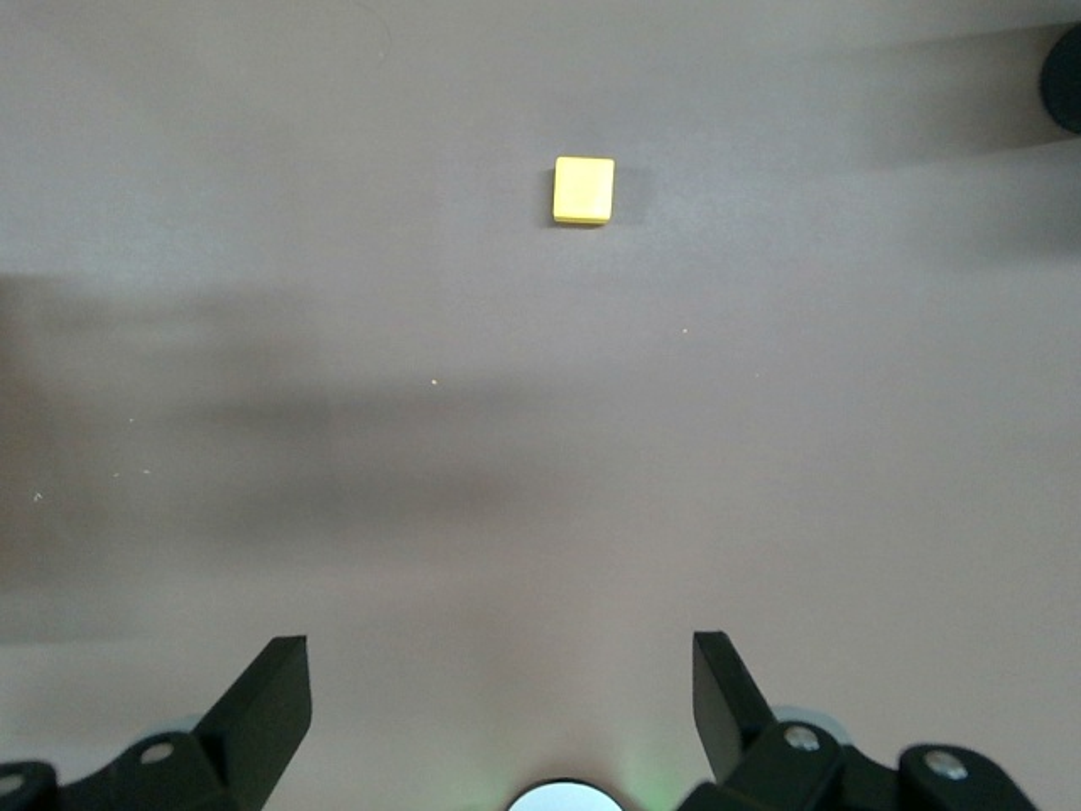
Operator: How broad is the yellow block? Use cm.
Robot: 4.9 centimetres.
